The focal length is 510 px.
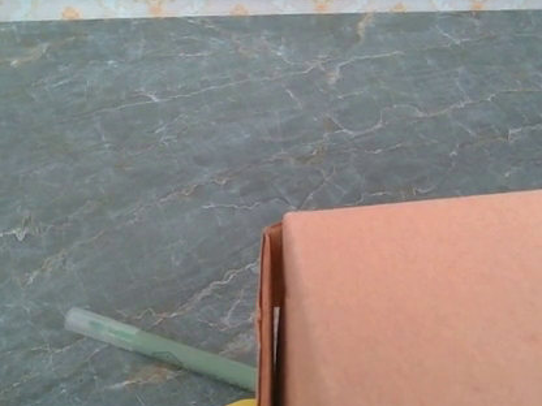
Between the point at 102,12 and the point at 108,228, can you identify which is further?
the point at 102,12

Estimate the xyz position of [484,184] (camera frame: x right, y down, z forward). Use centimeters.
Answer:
(14.2, -1.2, 34.2)

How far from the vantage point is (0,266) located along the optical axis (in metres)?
0.292

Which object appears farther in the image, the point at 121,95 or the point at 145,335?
the point at 121,95

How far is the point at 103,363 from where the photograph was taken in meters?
0.259

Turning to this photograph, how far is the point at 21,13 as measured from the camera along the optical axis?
0.441 meters

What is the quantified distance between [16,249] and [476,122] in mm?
322

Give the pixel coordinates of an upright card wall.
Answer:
(270, 380)

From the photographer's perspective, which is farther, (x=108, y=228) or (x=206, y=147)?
(x=206, y=147)

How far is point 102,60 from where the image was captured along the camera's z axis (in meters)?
0.408

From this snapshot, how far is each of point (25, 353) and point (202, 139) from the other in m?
0.175

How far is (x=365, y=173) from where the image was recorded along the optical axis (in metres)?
0.344

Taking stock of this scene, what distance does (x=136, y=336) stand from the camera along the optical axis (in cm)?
25.8

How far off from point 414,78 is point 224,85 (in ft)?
0.486

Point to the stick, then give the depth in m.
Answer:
[158,346], 0.255 m

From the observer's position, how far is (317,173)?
343mm

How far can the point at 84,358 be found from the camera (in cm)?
26.0

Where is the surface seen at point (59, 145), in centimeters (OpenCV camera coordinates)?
(-14.4, -3.9, 35.2)

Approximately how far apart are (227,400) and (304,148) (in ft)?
0.584
